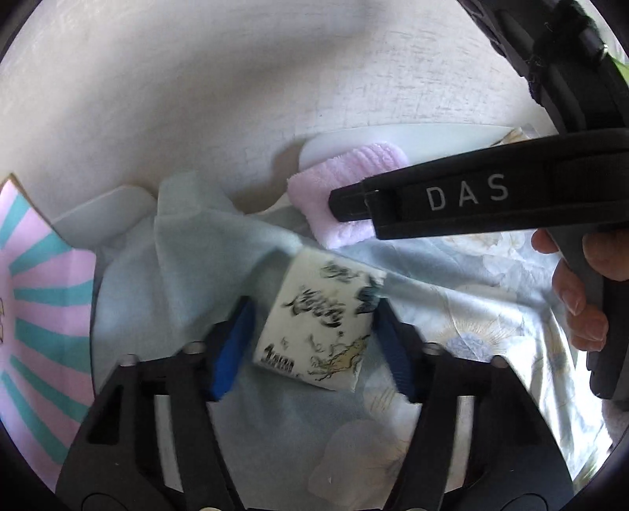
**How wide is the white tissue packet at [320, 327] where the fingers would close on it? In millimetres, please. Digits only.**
46

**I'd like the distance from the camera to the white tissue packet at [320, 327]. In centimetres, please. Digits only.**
10.3

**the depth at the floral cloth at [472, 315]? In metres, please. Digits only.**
0.123

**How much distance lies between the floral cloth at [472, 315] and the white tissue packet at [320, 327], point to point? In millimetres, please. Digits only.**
98

